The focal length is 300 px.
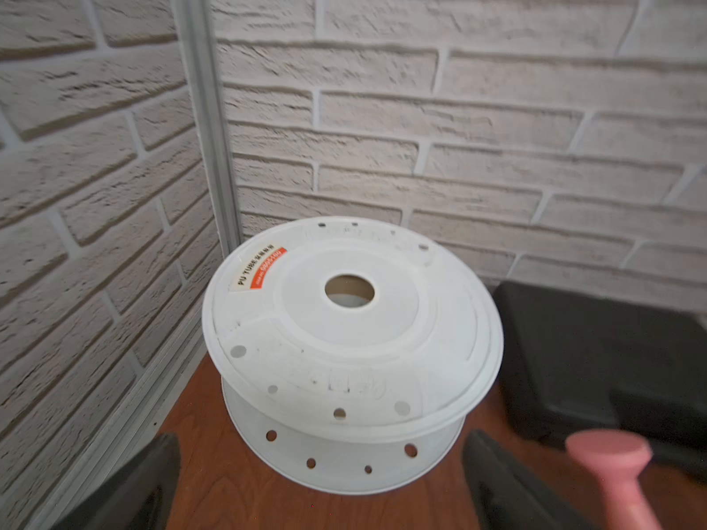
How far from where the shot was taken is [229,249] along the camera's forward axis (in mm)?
505

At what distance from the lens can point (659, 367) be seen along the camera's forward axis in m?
0.362

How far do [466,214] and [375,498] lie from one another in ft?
1.193

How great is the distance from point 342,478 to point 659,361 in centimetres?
37.4

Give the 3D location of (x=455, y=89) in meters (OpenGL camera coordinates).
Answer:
(0.122, 0.201, -0.383)

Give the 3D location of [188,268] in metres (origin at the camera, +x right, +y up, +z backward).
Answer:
(-0.246, -0.005, -0.417)

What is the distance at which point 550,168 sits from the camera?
0.417 meters

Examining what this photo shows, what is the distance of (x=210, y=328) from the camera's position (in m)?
0.266

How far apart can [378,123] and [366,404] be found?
1.091 feet

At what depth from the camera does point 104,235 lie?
272mm

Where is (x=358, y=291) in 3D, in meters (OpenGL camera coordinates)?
(0.003, -0.029, -0.338)

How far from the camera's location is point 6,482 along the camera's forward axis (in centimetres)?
21.9

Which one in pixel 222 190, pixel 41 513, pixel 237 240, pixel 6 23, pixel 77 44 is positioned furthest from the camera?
pixel 237 240

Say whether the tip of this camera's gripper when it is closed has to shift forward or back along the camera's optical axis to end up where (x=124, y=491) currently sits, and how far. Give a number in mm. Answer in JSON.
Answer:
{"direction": "back", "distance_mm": 32}

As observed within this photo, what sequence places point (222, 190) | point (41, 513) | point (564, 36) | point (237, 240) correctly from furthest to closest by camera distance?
point (237, 240) > point (222, 190) > point (564, 36) > point (41, 513)

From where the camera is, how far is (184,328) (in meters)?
0.422

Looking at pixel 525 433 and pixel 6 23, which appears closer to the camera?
pixel 6 23

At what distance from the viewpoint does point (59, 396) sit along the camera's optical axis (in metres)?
0.254

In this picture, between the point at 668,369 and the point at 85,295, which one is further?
the point at 668,369

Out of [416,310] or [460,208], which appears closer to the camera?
[416,310]

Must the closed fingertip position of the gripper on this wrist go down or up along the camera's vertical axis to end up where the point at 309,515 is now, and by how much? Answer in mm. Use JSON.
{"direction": "down", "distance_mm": 157}

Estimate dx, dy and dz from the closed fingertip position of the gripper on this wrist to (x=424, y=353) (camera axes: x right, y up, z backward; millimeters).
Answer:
(75, -26, -192)

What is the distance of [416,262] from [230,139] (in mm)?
324

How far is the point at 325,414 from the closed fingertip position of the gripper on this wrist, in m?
0.148

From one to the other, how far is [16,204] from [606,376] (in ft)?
1.832

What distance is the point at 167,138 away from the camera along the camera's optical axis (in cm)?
33.2

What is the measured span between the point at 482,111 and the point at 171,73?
373 mm
